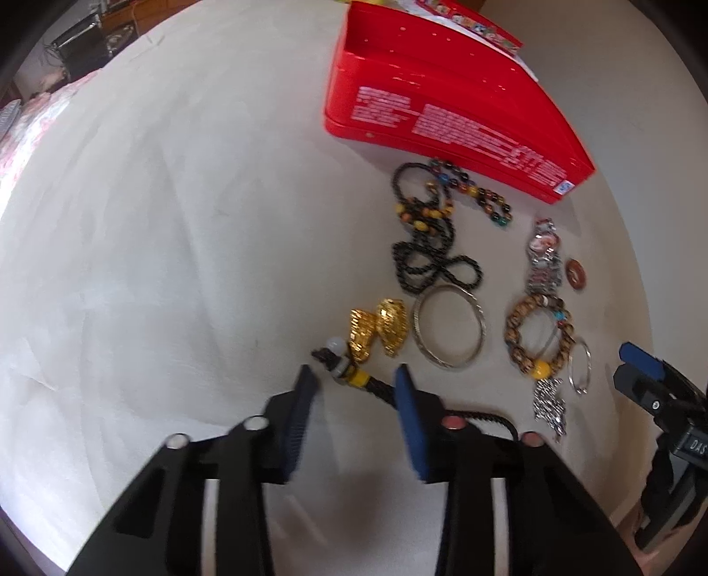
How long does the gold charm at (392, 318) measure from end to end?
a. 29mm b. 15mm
a.
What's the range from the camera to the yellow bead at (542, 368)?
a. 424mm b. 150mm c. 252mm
b.
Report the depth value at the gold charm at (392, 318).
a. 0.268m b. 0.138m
b.
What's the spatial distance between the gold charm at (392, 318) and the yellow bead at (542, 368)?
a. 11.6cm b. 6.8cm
a.
